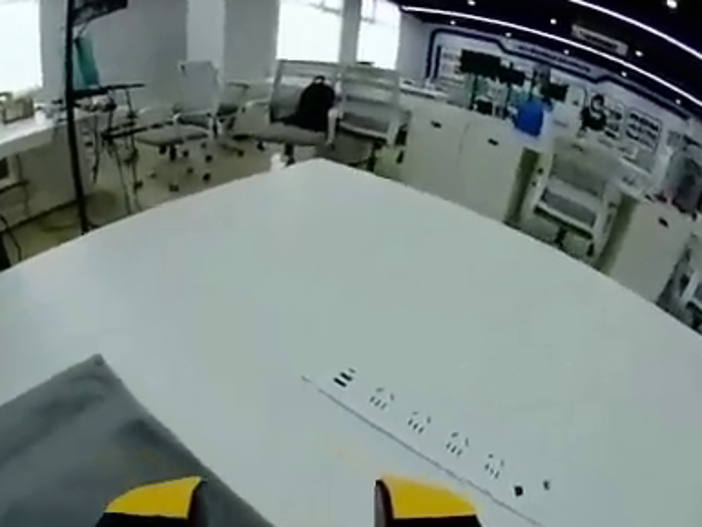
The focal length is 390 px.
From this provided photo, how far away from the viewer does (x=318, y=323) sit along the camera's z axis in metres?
0.43

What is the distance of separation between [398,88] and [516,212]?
116.9cm

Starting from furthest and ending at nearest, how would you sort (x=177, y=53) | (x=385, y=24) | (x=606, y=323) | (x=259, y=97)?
1. (x=385, y=24)
2. (x=177, y=53)
3. (x=259, y=97)
4. (x=606, y=323)

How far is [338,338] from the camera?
41.1 centimetres

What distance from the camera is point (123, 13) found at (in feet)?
10.40

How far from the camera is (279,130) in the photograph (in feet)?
8.10

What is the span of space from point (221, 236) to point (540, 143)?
8.459 ft

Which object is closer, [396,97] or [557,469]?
[557,469]

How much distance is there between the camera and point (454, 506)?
0.276 ft

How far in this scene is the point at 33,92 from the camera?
2745 mm

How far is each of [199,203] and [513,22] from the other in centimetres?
676.3

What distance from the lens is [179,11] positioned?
3.70m

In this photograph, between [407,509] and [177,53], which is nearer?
[407,509]

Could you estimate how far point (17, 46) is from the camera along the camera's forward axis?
236.2 cm

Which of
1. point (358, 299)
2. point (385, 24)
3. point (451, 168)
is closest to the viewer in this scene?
point (358, 299)

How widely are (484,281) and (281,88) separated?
256.1cm

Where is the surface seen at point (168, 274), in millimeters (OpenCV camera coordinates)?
(-237, 11, 465)

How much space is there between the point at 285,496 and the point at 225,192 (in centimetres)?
61.4

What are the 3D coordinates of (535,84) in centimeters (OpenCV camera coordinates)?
(282.7, -268.0, 483.8)

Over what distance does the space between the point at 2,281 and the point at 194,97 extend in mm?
3046

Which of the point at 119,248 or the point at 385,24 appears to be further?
the point at 385,24

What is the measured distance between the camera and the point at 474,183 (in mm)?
2420

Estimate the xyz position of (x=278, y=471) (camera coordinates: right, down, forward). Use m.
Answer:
(-0.052, 0.160, 0.263)
